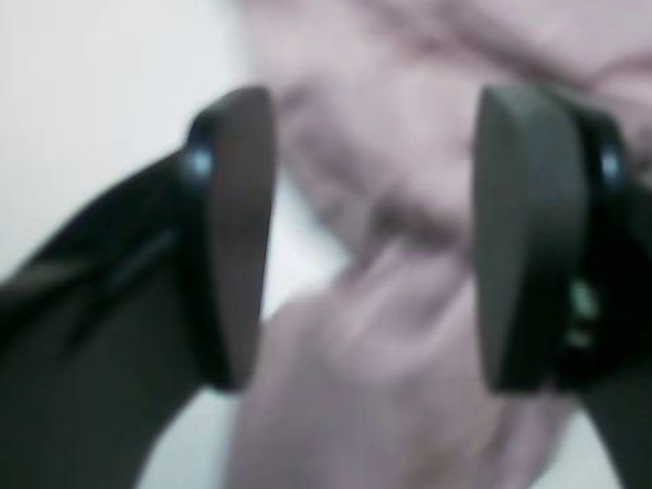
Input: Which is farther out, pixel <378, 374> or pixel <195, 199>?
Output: Pixel <378, 374>.
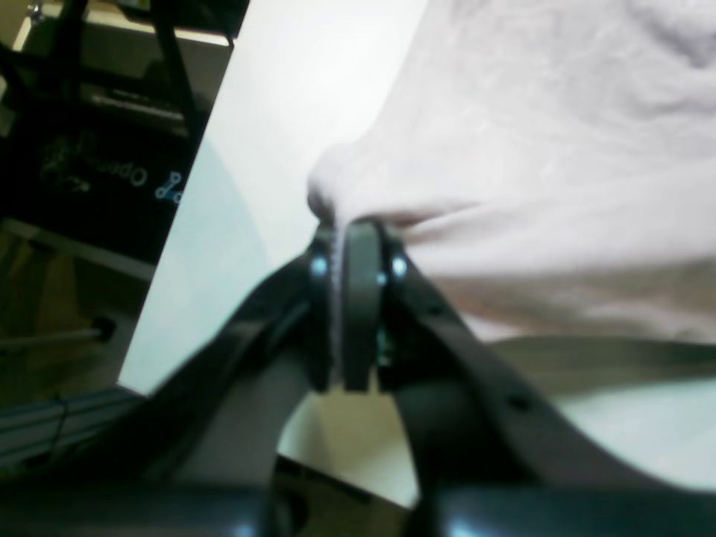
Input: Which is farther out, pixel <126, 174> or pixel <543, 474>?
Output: Pixel <126, 174>.
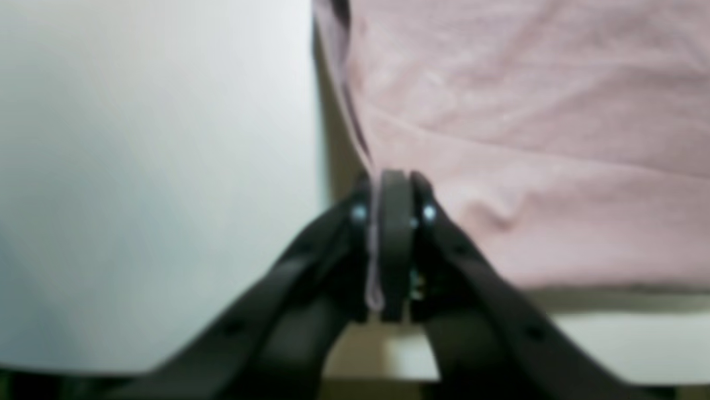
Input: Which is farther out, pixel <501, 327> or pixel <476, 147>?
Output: Pixel <476, 147>.
